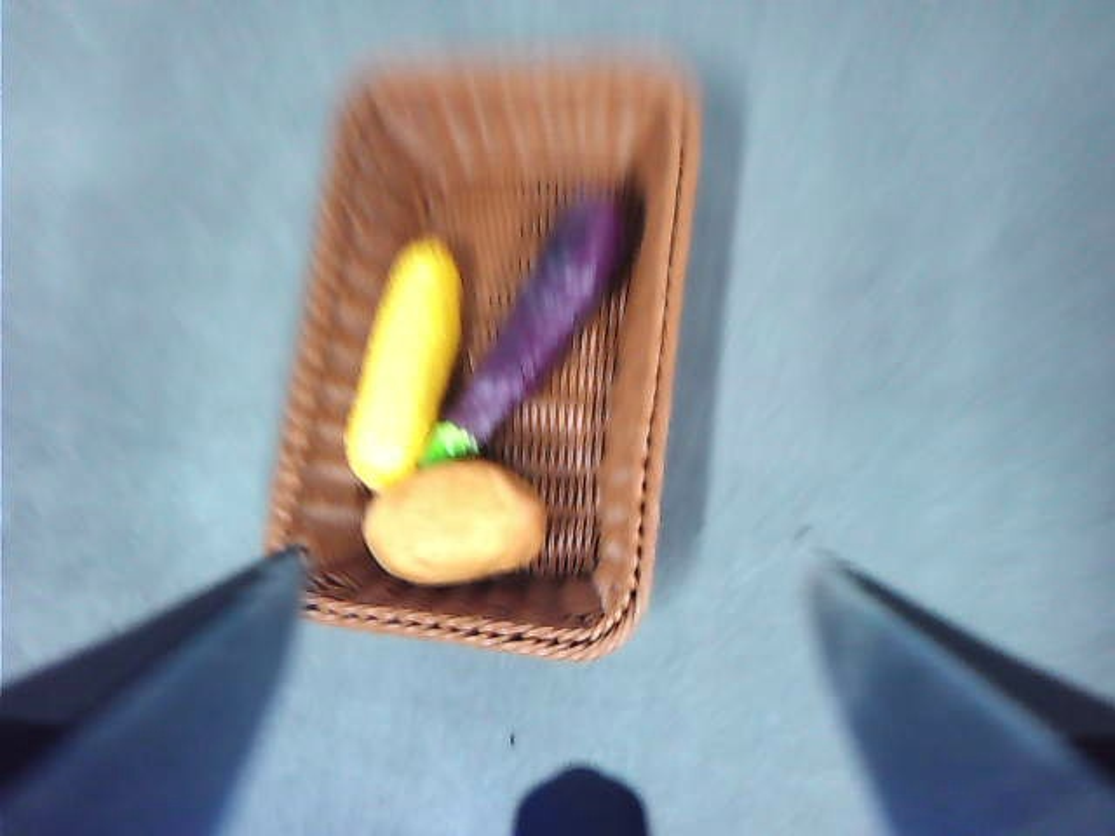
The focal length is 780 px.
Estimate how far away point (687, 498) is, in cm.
42.6
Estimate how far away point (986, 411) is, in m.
0.408
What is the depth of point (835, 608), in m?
0.105
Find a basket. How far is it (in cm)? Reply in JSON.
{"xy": [507, 157], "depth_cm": 45.1}
